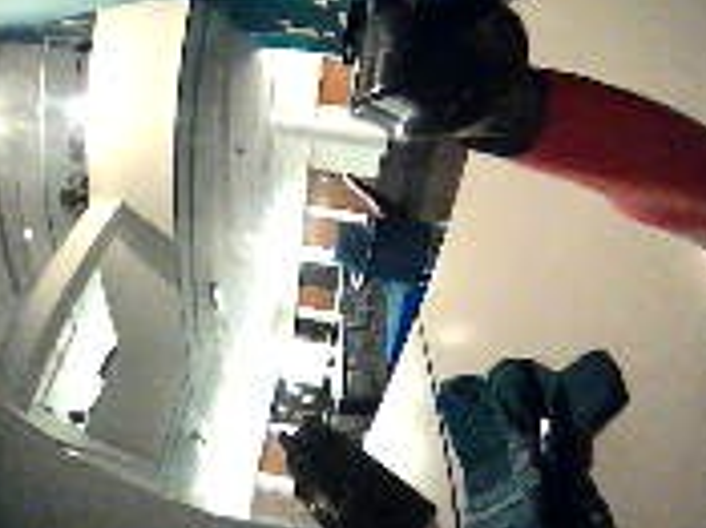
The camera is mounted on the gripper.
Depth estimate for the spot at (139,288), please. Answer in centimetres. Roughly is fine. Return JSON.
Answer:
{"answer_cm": 359}
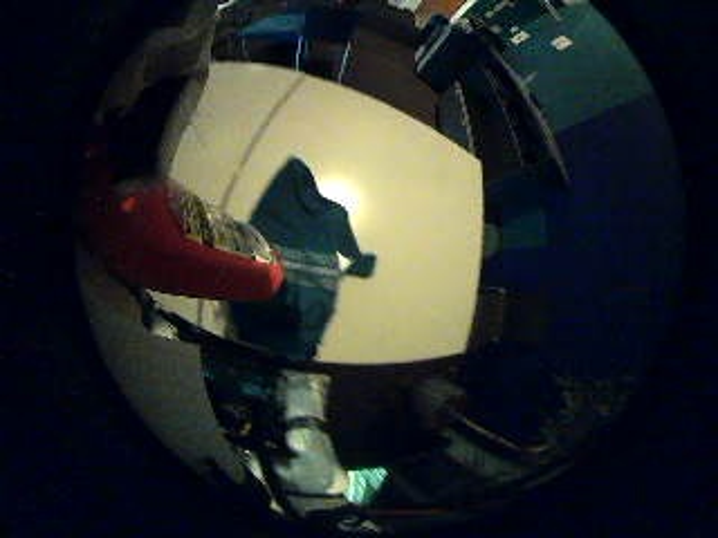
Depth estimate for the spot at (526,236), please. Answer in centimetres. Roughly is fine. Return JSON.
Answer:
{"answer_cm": 117}
